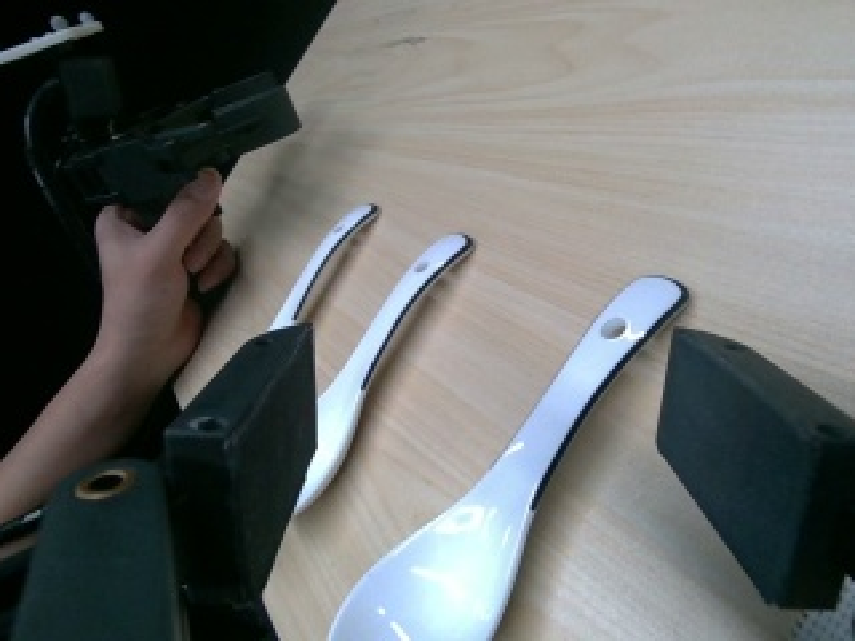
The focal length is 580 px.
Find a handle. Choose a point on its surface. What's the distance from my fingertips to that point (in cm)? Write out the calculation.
Where the fingertips would meet: at (477, 354), depth ≈ 11.2 cm
Handle: at (647, 303), depth ≈ 14.8 cm
Forward = object depth − fingertip depth = 14.8 − 11.2 = 3.6 cm
Right of the fingertips ≈ 4.6 cm
Down from the fingertips ≈ -1.1 cm
Total distance = √(forward² + right² + down²) = √(3.6² + 4.6² + (-1.1)²) = 5.9 cm
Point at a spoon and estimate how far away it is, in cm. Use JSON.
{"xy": [434, 591], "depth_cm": 14.7}
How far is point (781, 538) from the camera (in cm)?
7.1
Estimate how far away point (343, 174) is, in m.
0.332
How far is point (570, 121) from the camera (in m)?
0.212
